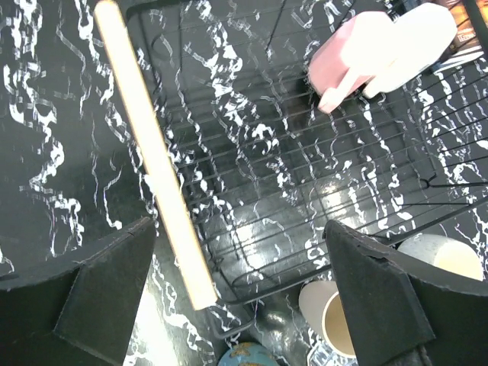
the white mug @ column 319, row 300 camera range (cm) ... 36
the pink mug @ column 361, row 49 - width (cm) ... 7
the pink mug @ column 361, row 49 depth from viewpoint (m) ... 0.36
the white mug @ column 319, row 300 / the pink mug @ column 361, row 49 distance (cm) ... 31
